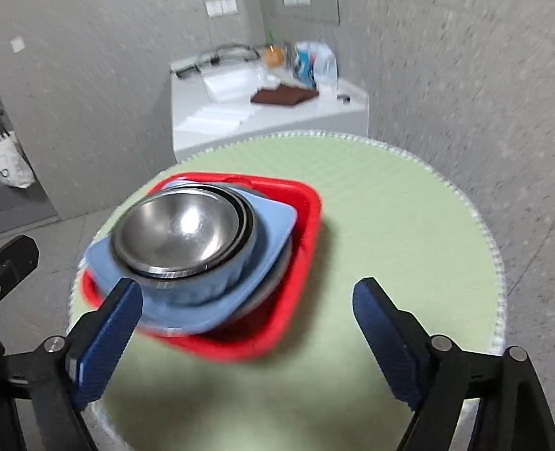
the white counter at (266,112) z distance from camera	87.2 cm
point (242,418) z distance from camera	23.5 cm
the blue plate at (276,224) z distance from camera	28.7 cm
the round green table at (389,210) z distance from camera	41.5 cm
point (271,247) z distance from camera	26.5 cm
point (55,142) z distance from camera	151.9 cm
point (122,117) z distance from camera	160.0 cm
